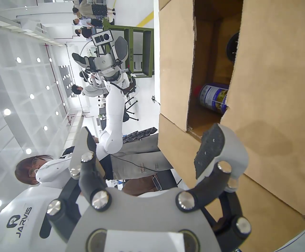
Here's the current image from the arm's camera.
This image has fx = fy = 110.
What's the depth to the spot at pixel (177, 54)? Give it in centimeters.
19.4 cm.
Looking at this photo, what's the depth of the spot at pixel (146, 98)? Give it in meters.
Roughly 2.474 m.
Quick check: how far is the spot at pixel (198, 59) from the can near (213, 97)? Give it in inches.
4.6 in
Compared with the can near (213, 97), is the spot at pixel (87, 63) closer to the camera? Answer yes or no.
no
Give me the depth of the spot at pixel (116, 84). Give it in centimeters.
It's 43.8 cm away.
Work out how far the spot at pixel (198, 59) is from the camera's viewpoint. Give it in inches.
I'd estimate 11.4 in.
